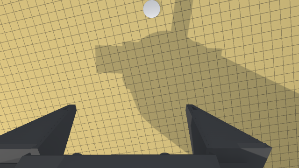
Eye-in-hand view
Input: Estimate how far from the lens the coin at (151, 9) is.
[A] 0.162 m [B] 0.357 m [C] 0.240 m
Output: [C]
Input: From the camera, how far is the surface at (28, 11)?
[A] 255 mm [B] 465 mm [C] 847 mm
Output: [A]
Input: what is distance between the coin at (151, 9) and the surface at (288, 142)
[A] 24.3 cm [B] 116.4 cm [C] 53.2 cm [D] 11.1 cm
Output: [A]
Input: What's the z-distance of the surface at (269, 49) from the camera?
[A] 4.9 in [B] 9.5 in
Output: [B]
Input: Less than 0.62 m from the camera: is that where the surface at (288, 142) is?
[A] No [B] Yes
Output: [B]
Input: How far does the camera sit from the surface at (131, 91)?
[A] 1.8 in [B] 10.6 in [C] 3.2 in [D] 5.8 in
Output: [B]
